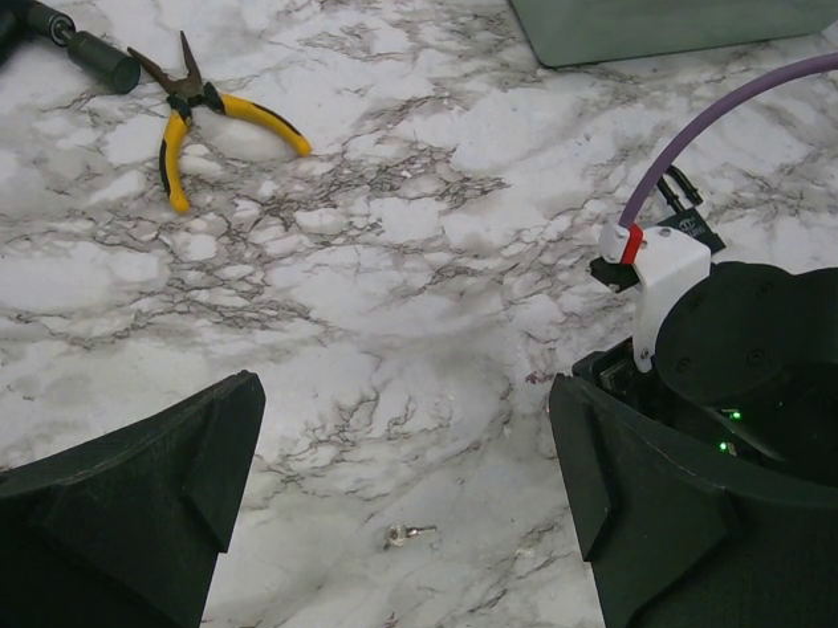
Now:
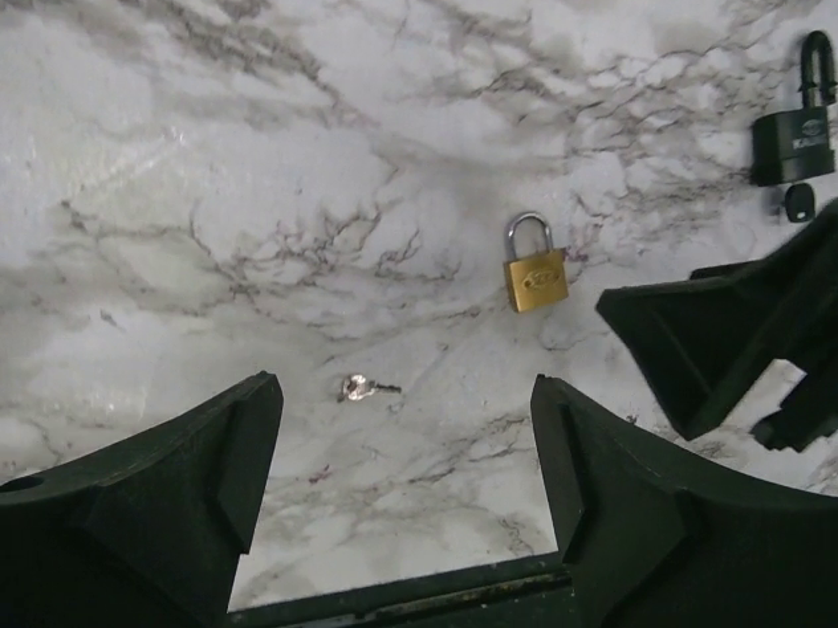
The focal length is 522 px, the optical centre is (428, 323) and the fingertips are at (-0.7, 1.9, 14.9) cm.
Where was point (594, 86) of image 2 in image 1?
[508, 255]
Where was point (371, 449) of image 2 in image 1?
[427, 589]
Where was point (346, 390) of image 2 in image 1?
[390, 539]
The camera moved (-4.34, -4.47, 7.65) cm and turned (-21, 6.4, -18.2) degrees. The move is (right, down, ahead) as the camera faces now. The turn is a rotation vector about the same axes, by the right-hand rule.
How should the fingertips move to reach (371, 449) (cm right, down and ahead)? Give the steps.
Match in image 1: (427, 589)
Lens distortion: small
With the camera's turn undone = (427, 589) rotated by (21, -6.4, 18.2) degrees = (325, 362)
Disparity in y = 362 - 449 = -87 px
Pixels from centre = 362 - 323 = 39 px
Depth = (focal length * move down - pixels from centre * move ahead) / disparity = (522 * (-4.47) - 39 * 7.65) / (-87) = (-2333.34 - 298.35) / (-87) = -2631.69 / (-87) = 30.2 cm
Right of the camera = (x - centre x) * depth / focal length = (371 - 428) * 30.2 / 522 = -3.3 cm
Down from the camera = (y - centre y) * depth / focal length = (449 - 323) * 30.2 / 522 = 7.3 cm
From the fingertips = (right, down, depth) - fingertips = (-3.3, 7.3, 30.2) - (-0.7, 1.9, 14.9) = (-2.6, 5.4, 15.3) cm
Between the fingers? no
